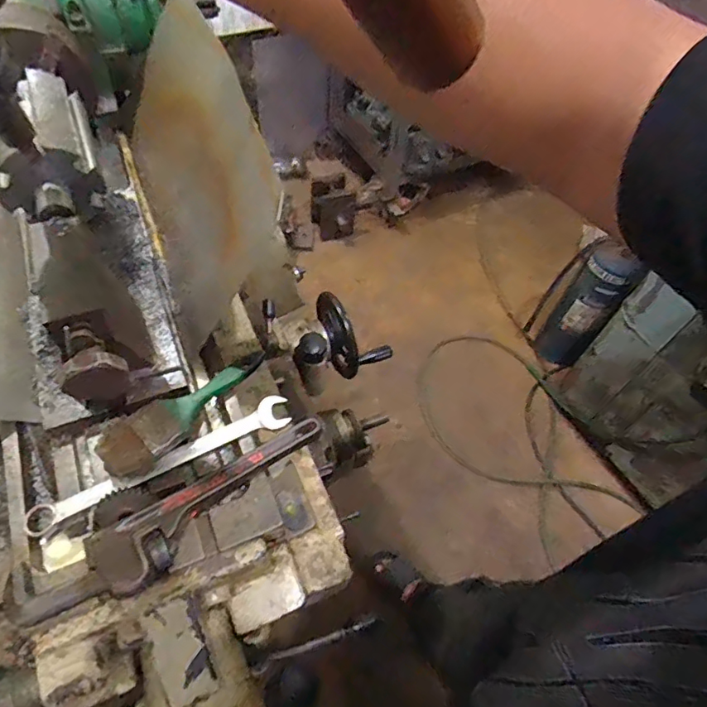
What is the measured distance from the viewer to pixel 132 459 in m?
0.532

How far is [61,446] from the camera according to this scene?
562 mm

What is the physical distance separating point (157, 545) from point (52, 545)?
0.140 m

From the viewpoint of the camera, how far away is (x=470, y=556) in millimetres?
1598

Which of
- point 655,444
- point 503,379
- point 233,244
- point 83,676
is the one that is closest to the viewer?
point 83,676

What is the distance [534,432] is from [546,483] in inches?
8.63

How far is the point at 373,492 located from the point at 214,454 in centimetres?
116.1

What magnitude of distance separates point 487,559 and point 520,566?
0.100m

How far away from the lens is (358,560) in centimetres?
156.5

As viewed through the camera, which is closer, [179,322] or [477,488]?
[179,322]

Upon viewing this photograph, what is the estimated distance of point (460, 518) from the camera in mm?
1653

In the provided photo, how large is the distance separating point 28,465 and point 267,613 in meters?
0.307

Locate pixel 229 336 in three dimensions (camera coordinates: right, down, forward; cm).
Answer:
(-18.4, -2.5, 76.1)

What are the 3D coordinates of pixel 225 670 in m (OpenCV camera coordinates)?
(-0.129, 0.320, 0.517)

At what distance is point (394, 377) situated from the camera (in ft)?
6.375

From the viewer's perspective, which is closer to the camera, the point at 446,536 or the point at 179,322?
the point at 179,322

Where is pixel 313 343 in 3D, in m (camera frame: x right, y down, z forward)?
(-0.067, -0.017, 0.847)

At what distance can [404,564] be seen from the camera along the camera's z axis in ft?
5.173

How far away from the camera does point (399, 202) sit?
250.6cm

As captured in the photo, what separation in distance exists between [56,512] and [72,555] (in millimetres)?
49

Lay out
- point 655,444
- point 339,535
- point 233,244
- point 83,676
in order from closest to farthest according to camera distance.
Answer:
point 83,676
point 339,535
point 233,244
point 655,444

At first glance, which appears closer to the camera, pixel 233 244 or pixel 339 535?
pixel 339 535

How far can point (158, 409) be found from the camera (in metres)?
0.559
